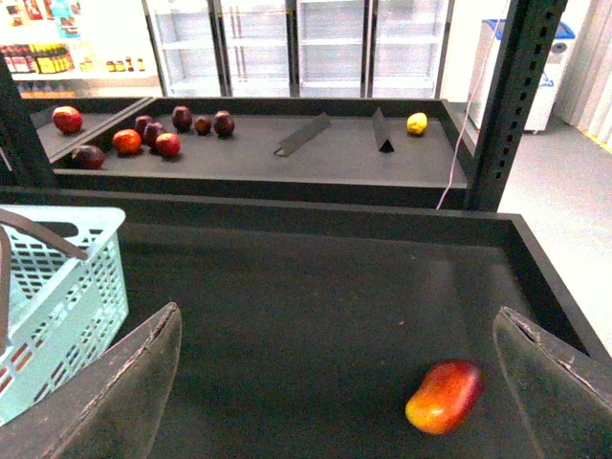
At what distance from the camera does the surface at (495, 147) appear (centimetres)? Number only. -> 70.8
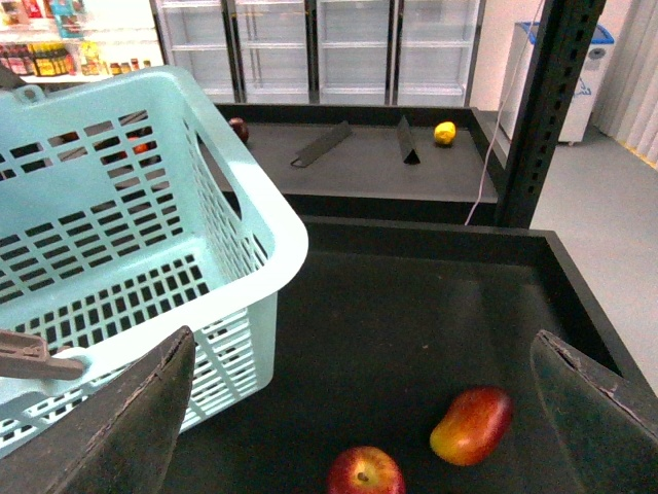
At what distance from the camera does the surface at (509, 266) appear (centimetres)? Number only. -> 78.5
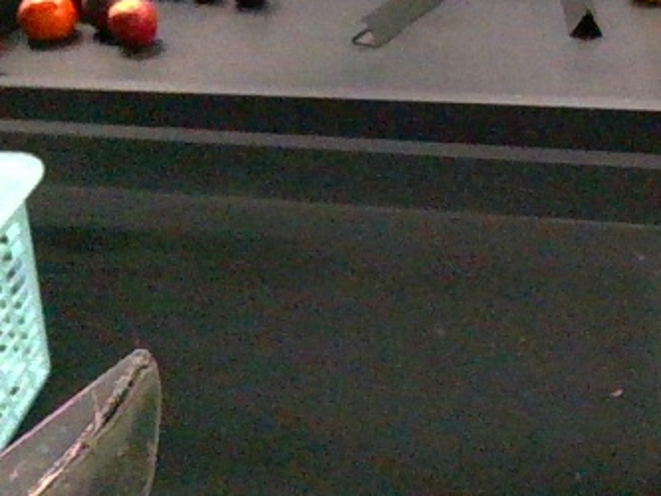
At what distance from the camera does the surface at (451, 461) appear (centimetres)? Number only. -> 57.0
